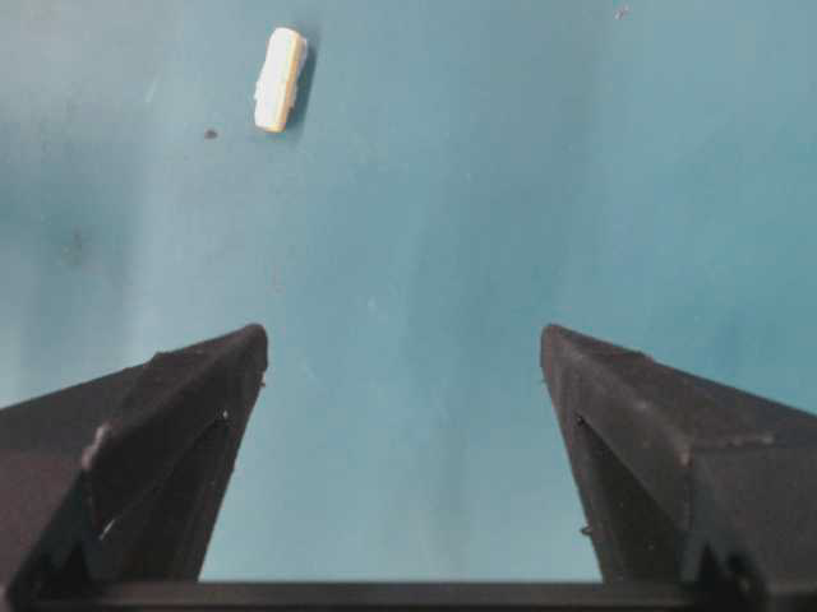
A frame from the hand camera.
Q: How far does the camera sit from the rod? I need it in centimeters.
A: 19.8
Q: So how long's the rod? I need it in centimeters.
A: 2.4
